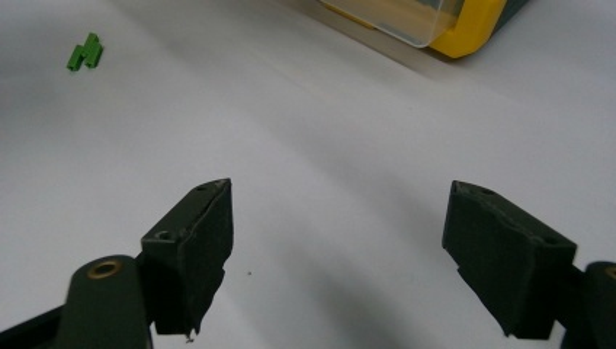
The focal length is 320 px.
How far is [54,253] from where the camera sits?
16.1cm

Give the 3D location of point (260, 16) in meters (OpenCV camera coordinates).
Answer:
(-0.038, -0.127, 0.253)

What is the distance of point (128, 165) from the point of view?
0.611 feet

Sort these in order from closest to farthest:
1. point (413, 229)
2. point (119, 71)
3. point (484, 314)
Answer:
point (484, 314) < point (413, 229) < point (119, 71)

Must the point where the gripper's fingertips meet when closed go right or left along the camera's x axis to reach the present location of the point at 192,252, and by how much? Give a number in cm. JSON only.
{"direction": "left", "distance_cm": 3.4}

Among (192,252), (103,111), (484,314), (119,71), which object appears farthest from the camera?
(119,71)

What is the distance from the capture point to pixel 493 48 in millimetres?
218

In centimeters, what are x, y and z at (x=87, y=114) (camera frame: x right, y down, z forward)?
(-14.8, -4.1, 21.2)

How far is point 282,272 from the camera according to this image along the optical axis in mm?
146

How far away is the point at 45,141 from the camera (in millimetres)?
202

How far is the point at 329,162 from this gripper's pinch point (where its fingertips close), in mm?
64

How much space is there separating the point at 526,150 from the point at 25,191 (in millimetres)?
286

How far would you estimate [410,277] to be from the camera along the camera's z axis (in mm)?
140

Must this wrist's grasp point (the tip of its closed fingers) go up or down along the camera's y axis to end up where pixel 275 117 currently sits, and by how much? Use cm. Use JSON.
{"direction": "up", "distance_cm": 4.2}

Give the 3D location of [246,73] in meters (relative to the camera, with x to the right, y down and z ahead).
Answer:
(-0.043, -0.070, 0.219)

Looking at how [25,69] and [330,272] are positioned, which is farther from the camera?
[25,69]

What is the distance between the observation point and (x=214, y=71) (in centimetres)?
22.3

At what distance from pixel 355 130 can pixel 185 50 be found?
0.488 feet

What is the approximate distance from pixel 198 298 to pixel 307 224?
0.088 meters

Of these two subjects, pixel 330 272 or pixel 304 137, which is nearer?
pixel 330 272

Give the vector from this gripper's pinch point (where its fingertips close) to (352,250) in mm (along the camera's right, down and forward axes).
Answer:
(12, 29, 36)

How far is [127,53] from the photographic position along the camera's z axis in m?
0.244

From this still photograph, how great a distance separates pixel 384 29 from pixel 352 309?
0.185 meters

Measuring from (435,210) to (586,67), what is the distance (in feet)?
0.506

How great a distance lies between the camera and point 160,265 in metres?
0.066

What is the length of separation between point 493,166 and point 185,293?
6.44 inches

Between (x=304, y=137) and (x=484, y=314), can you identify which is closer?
(x=484, y=314)
